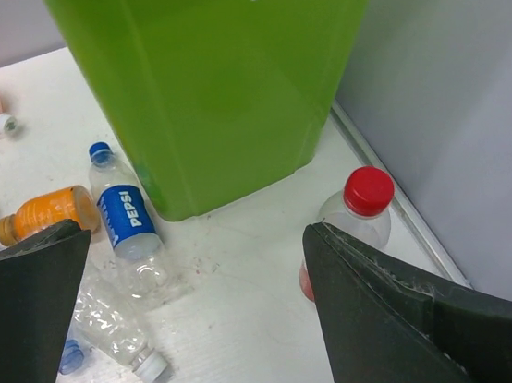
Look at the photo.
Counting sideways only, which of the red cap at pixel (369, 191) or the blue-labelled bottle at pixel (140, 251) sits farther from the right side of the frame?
The blue-labelled bottle
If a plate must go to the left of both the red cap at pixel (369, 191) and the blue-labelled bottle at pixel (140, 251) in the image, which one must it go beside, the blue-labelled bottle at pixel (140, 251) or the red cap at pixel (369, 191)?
The blue-labelled bottle
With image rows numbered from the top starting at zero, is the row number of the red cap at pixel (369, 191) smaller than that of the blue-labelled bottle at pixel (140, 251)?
Yes
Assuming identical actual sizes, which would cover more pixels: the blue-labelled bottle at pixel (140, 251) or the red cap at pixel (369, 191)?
The red cap
